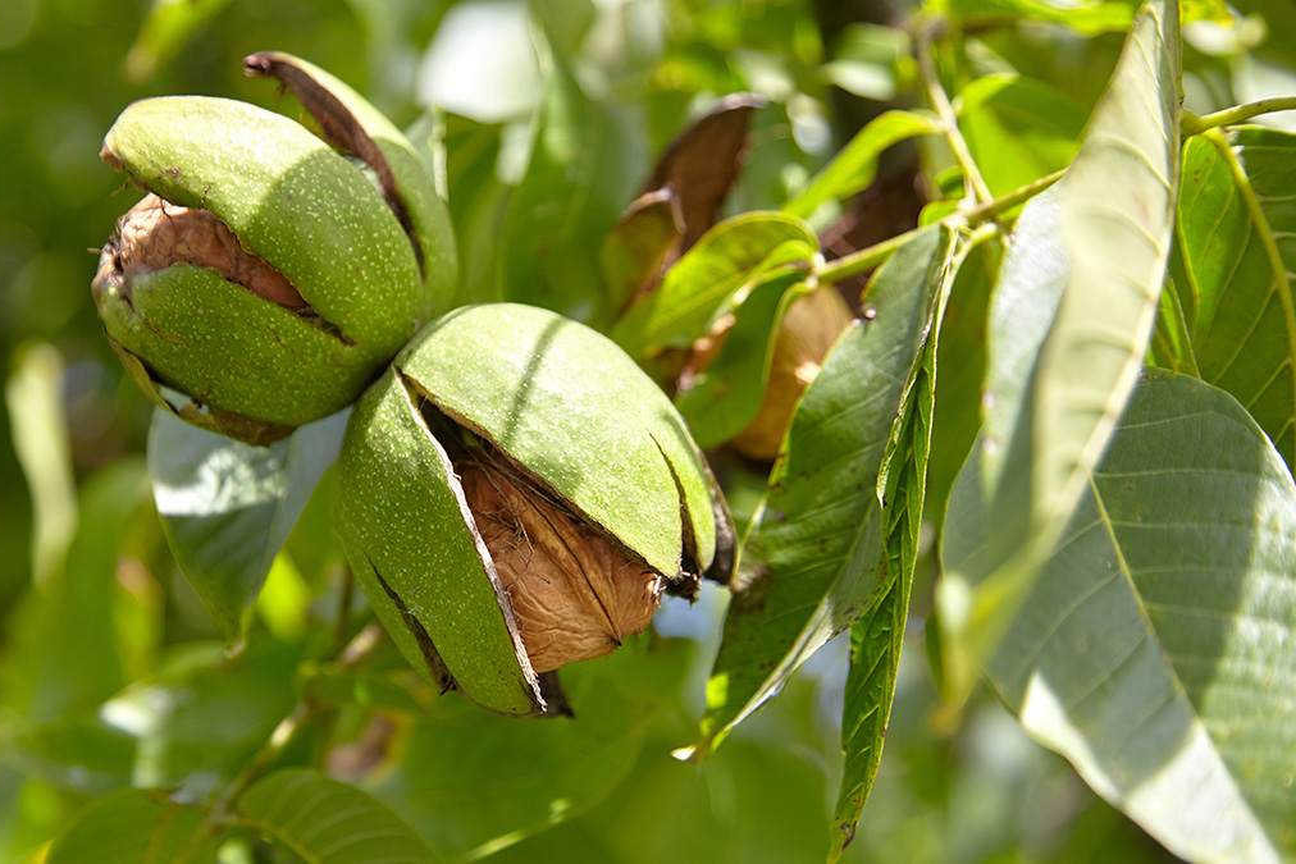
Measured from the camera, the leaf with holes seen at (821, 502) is 0.196 m away.
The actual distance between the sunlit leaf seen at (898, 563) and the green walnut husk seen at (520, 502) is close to 0.046 m.
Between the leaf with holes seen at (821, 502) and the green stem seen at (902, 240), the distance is 0.037 m.
